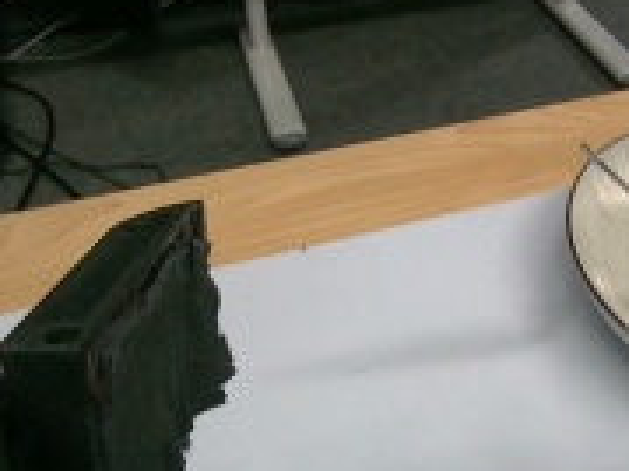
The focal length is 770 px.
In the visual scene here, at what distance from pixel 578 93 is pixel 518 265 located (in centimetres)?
135.1

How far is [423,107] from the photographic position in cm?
156.2

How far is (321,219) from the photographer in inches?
15.71

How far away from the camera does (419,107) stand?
5.127ft

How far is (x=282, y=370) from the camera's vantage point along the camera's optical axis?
0.304 metres

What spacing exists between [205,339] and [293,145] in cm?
140.8

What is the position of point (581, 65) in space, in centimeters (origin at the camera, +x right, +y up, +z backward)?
(59.3, 37.8, -164.3)

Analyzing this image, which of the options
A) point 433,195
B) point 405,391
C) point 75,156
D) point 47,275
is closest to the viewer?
point 405,391

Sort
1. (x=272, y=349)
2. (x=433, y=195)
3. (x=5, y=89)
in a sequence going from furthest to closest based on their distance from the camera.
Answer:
(x=5, y=89) > (x=433, y=195) > (x=272, y=349)

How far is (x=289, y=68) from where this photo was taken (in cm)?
171.7

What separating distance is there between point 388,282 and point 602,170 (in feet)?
0.363

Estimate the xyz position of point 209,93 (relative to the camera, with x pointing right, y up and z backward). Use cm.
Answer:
(-22.2, 30.6, -166.9)

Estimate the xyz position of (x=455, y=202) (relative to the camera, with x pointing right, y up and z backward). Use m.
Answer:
(0.076, 0.018, -0.403)

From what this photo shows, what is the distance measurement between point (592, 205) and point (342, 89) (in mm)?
1344

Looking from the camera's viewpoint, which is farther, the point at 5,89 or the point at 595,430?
the point at 5,89

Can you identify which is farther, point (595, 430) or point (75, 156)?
point (75, 156)

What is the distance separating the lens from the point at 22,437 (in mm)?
72

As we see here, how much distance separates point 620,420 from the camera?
274 mm

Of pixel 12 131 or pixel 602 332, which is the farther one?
pixel 12 131

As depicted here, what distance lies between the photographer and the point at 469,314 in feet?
1.044

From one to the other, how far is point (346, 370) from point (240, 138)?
1.266 meters

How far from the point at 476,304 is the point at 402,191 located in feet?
0.351

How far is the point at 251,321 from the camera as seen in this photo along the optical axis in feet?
1.065
